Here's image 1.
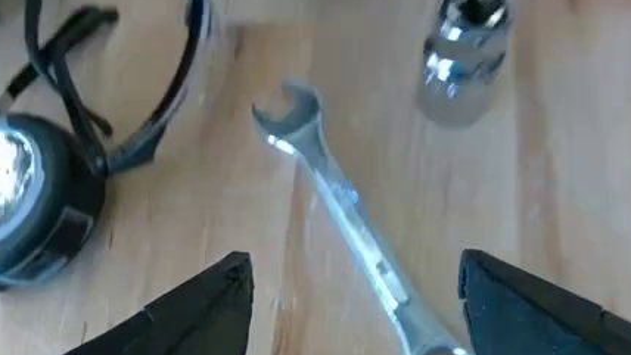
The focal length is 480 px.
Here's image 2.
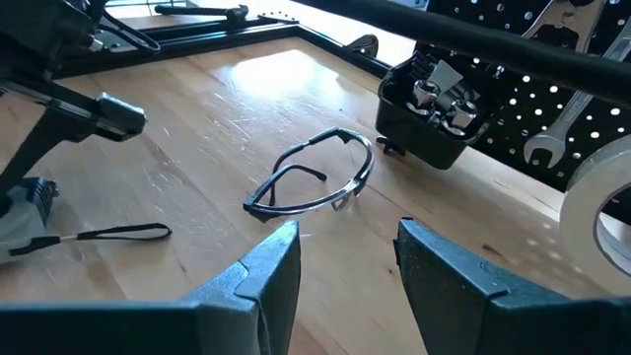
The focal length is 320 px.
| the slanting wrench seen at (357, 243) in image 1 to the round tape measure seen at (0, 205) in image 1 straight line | 5.1 inches. |
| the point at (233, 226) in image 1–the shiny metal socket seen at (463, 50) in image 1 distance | 4.2 inches. |
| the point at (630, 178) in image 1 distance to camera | 7.0 inches. |
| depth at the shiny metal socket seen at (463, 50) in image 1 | 5.8 inches. |
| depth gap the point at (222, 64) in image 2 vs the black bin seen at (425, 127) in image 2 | 8.1 inches. |
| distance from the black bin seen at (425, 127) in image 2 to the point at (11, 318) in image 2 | 10.9 inches. |
